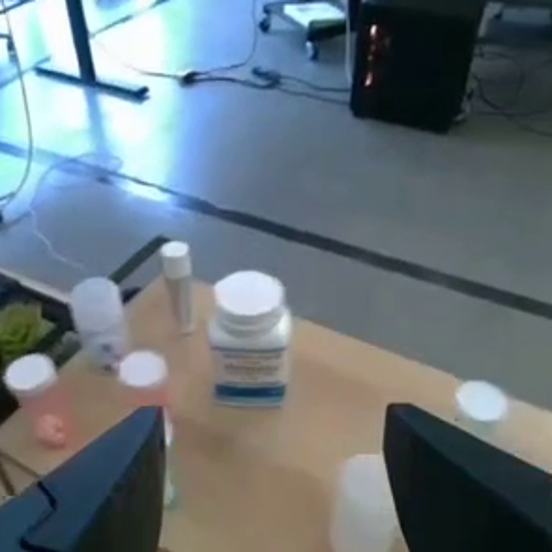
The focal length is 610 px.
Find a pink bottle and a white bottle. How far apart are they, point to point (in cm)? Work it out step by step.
Pink bottle: pixel (30, 378), depth ≈ 34.1 cm
White bottle: pixel (249, 322), depth ≈ 34.1 cm
Gap across the image ≈ 12.7 cm
Depth gap = 34.1 - 34.1 = 0.0 cm
Total distance = √(gap across the image² + depth gap²) = √(12.7² + 0.0²) = 12.7 cm
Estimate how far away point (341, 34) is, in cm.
333.3
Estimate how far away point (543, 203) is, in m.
2.243
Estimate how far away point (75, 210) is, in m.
2.329
